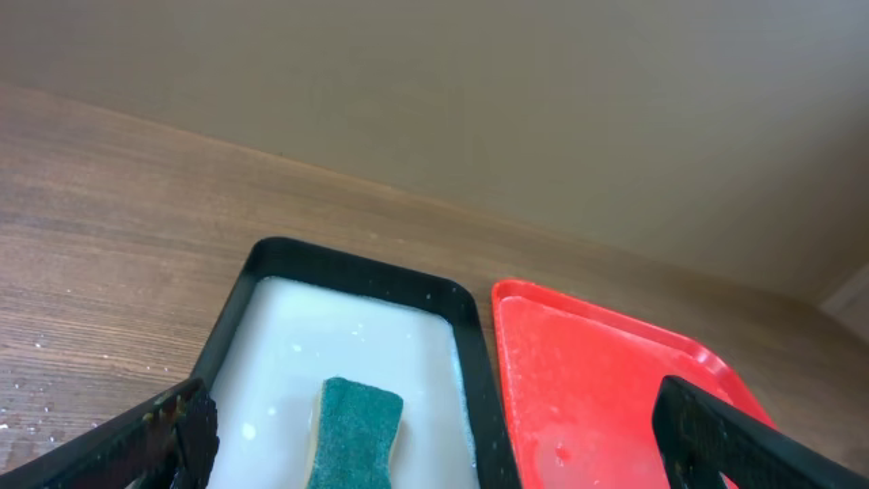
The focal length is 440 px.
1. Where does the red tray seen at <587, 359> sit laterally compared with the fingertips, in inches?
right 5.8
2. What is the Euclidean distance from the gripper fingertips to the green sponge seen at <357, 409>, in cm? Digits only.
18.1
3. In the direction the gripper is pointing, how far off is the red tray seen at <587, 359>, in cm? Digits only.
26.7
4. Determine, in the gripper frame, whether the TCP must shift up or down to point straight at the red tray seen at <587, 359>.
down
